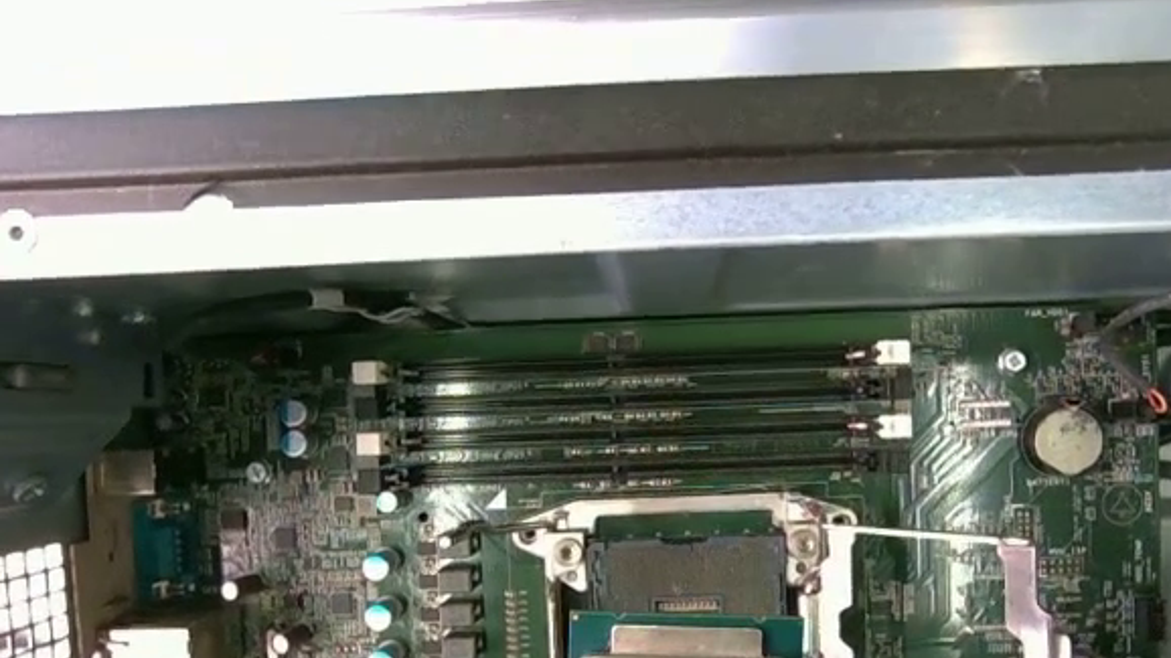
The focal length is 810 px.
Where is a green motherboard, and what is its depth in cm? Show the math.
Location: (321, 458)
Opposite edges: (143, 574), (1158, 557)
Span in the image = sqrt((1158 - 143)^2 + (574 - 557)^2) = 1015 px
Actual span: about 30.7 cm
Distance from the camera = focal length * actual span / span in the image = 810 * 30.7 / 1015 = 24.5 cm
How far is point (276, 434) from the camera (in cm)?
24.6
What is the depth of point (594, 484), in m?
0.24
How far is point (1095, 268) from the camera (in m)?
0.19
